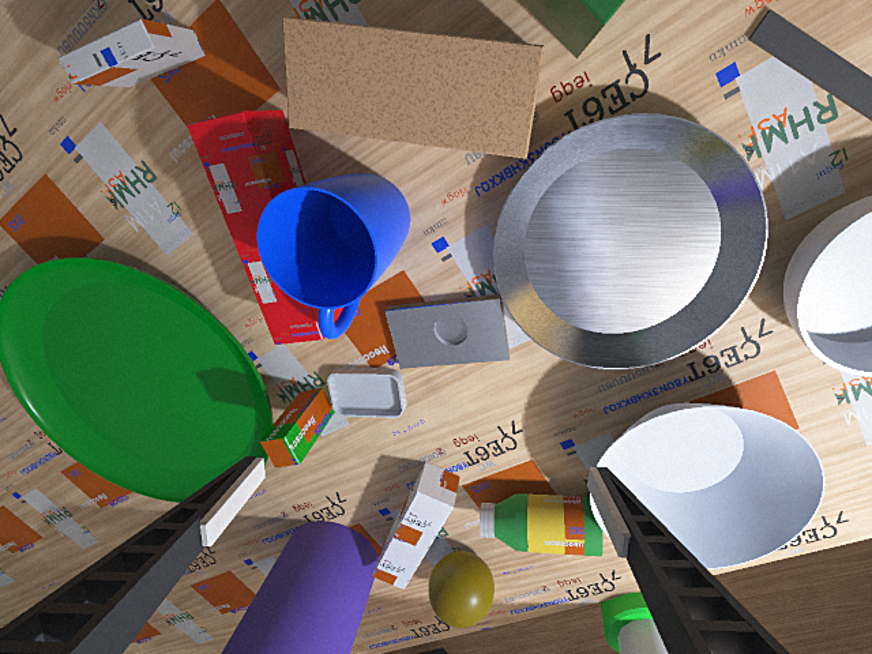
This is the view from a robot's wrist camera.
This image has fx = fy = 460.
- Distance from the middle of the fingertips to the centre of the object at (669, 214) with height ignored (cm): 8.8 cm
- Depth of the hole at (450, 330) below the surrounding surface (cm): 0.5 cm
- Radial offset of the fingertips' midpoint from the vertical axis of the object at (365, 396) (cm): 17.1 cm
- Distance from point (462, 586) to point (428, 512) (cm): 8.5 cm
